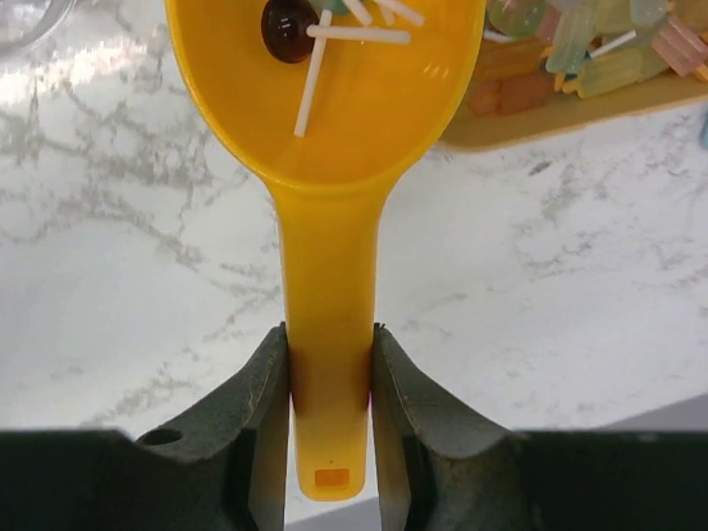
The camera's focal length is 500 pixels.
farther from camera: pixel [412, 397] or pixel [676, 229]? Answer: pixel [676, 229]
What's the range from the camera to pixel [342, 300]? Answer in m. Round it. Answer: roughly 0.12 metres
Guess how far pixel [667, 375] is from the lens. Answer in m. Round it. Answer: roughly 0.43 metres
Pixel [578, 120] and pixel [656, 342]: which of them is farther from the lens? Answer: pixel [656, 342]
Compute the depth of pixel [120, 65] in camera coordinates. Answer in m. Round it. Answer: roughly 0.21 metres
